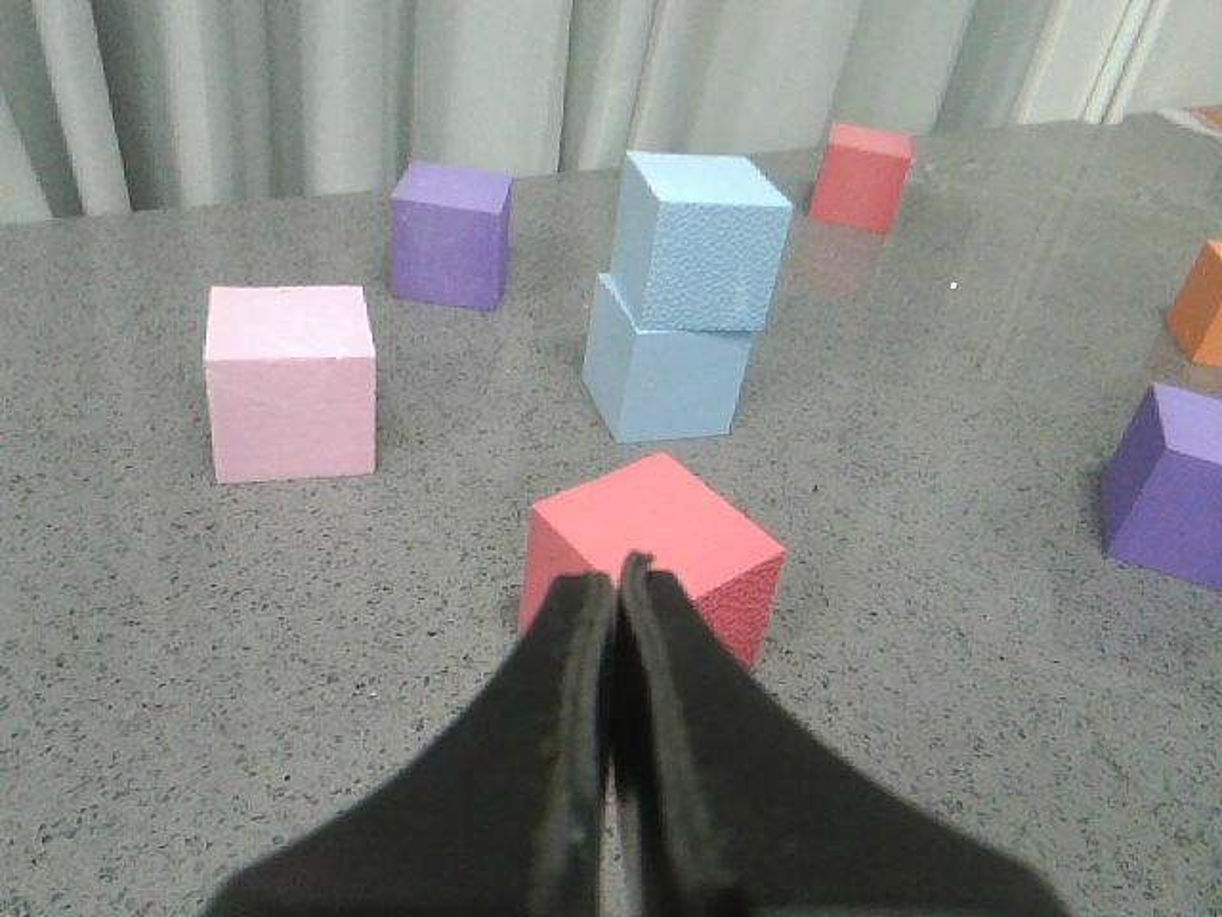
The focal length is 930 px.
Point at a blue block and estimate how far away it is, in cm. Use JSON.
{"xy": [659, 383], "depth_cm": 43.2}
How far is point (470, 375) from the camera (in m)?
0.478
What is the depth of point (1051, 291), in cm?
67.0
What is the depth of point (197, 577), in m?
0.341
